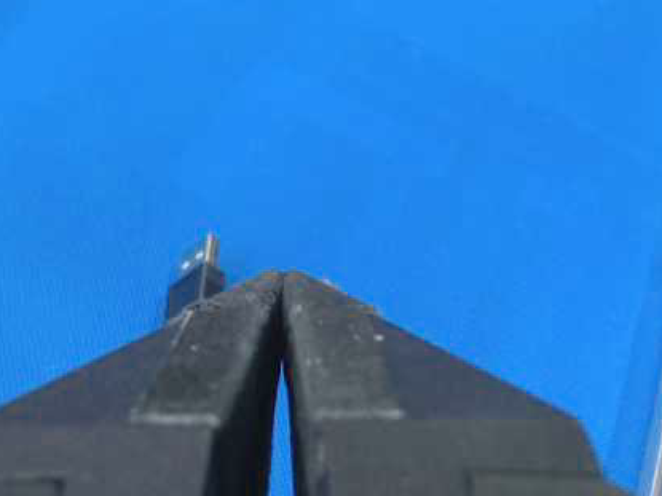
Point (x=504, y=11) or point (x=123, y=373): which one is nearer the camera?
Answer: Point (x=123, y=373).
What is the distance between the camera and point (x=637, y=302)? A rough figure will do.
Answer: Around 32 centimetres.
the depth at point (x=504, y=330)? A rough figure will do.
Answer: Around 30 centimetres.
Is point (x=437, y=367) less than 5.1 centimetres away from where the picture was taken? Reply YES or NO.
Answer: NO.
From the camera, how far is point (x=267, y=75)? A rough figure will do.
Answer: Around 34 centimetres.
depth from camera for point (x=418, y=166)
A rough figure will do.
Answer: Around 33 centimetres.
